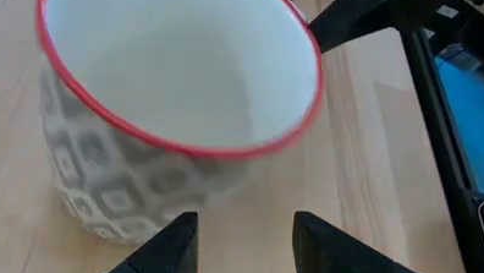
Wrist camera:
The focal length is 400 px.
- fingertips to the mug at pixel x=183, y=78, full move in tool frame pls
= Left 2.0 cm; up 3.0 cm; forward 6.7 cm
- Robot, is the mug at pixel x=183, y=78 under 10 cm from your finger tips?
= Yes
